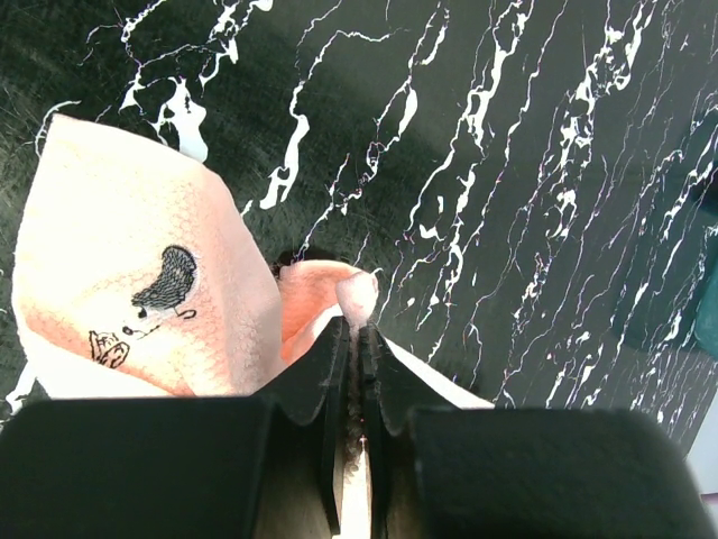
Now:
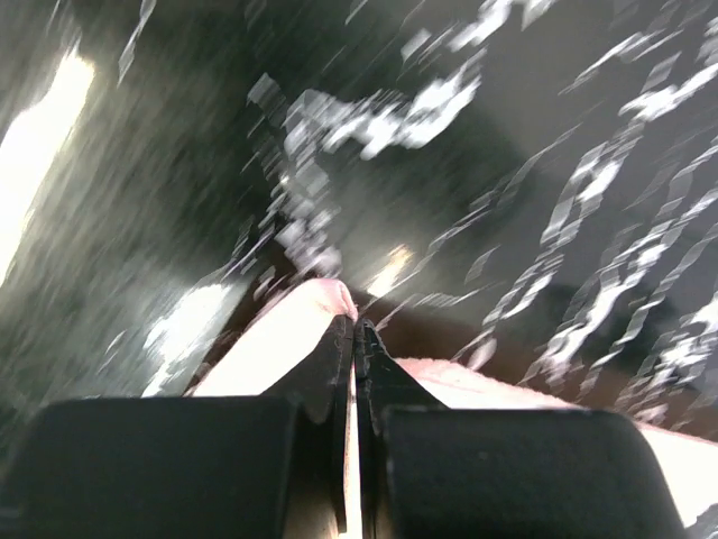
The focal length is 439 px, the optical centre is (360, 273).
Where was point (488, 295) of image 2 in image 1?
[405, 39]
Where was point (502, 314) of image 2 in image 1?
[421, 61]
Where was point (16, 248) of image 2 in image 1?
out of view
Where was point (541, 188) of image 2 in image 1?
out of view
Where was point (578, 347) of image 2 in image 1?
[491, 110]
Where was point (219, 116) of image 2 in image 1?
out of view
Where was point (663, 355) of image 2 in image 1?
[562, 131]
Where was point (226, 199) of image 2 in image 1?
out of view
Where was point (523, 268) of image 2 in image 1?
[427, 15]
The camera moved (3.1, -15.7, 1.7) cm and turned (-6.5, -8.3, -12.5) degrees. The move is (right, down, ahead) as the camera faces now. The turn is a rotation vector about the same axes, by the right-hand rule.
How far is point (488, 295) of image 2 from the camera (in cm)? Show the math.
In image 1: (405, 39)
Lens distortion: small
Without the rotation = (405, 39) rotated by (6.5, 8.3, 12.5) degrees = (537, -14)
Shift in y = -14 - 295 = -309 px
Pixels from centre = -14 - 273 = -287 px
Depth = (focal length * move down - pixels from centre * move ahead) / shift = (439 * (-15.7) - (-287) * 1.7) / (-309) = (-6892.3 - (-487.9)) / (-309) = -6404.4 / (-309) = 20.7 cm
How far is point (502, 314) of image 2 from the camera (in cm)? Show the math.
In image 1: (421, 61)
Lens distortion: small
Without the rotation = (421, 61) rotated by (6.5, 8.3, 12.5) degrees = (549, 14)
Shift in y = 14 - 314 = -300 px
Pixels from centre = 14 - 273 = -259 px
Depth = (focal length * move down - pixels from centre * move ahead) / shift = (439 * (-15.7) - (-259) * 1.7) / (-300) = (-6892.3 - (-440.3)) / (-300) = -6452 / (-300) = 21.5 cm
